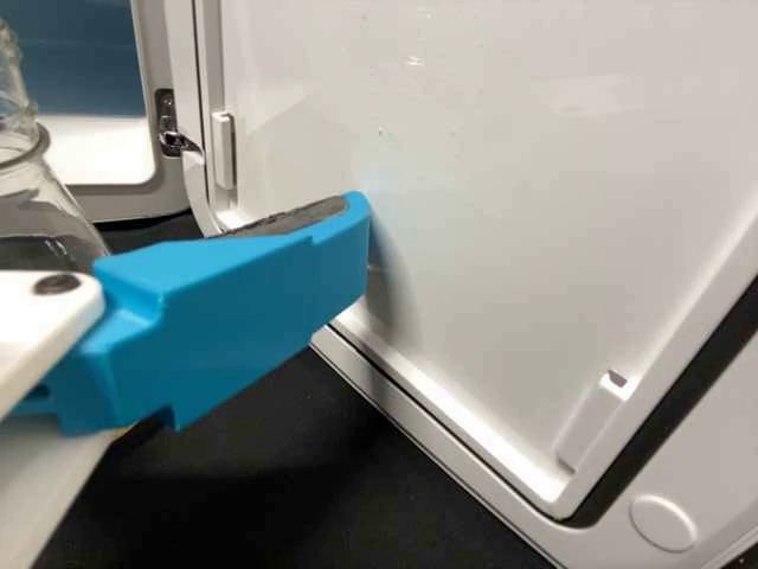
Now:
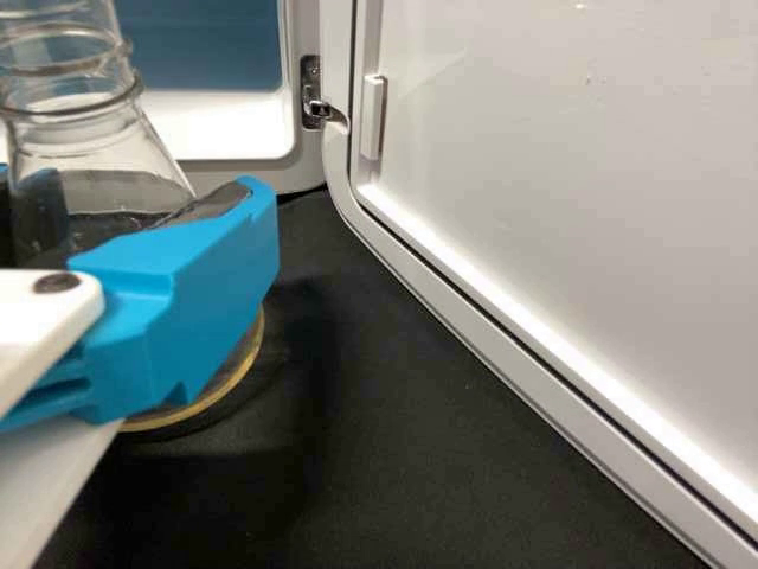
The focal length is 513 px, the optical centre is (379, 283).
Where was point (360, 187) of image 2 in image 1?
[219, 214]
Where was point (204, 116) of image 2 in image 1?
[64, 141]
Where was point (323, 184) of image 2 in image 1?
[188, 208]
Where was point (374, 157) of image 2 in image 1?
[229, 186]
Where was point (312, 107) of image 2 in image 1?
[166, 137]
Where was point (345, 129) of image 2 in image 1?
[201, 160]
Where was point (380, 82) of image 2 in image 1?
[227, 119]
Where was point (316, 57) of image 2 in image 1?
[170, 90]
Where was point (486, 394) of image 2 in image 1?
[327, 405]
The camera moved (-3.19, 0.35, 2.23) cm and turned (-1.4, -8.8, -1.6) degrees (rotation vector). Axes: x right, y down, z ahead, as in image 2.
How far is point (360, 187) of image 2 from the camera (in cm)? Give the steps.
Match in image 1: (219, 214)
Lens distortion: small
With the camera's turn undone = (219, 214) rotated by (1.4, 8.8, 1.6) degrees = (304, 201)
Disparity in x = 304 − 360 = -56 px
Pixels from centre = 304 − 379 = -75 px
Depth = (focal length × move right − pixels from centre × move ahead) ÷ disparity = (513 × (-3.19) − (-75) × 2.23) ÷ (-56) = (-1636.47 − (-167.25)) ÷ (-56) = -1469.22 ÷ (-56) = 26.2 cm
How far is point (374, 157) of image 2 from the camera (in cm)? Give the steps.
Match in image 1: (229, 186)
Lens distortion: small
With the camera's turn undone = (229, 186) rotated by (1.4, 8.8, 1.6) degrees = (314, 173)
Disparity in x = 314 − 374 = -60 px
Pixels from centre = 314 − 379 = -65 px
Depth = (focal length × move right − pixels from centre × move ahead) ÷ disparity = (513 × (-3.19) − (-65) × 2.23) ÷ (-60) = (-1636.47 − (-144.95)) ÷ (-60) = -1491.52 ÷ (-60) = 24.9 cm
